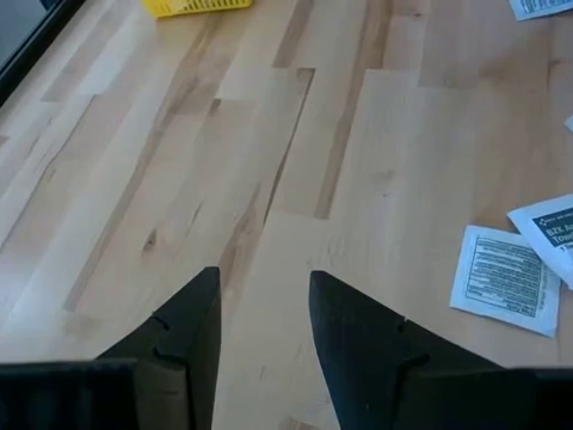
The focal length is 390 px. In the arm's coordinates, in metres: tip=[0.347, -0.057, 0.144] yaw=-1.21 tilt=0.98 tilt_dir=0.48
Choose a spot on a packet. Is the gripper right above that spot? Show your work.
Packet: pixel (562, 225)
Where the gripper would land: (296, 389)
Gap right in the image: about 0.165 m
Gap up in the image: about 0.079 m
Image right, in the arm's axes = (cos(yaw), sin(yaw)) = (cos(-1.21), sin(-1.21)) = (0.353, -0.936)
Image up, in the arm's axes = (-sin(yaw), cos(yaw)) = (0.936, 0.353)
Move = gap right * image right + gap up * image up = 0.165 * (0.353, -0.936) + 0.079 * (0.936, 0.353) = (0.132, -0.127) m
Goal = tip + move = (0.347, -0.057) + (0.132, -0.127) = (0.479, -0.184) m
Distance to move = sqrt(0.132^2 + (-0.127)^2) = 0.183 m
Lined up (within 0.02 m)? 0.183 >= 0.02, so no
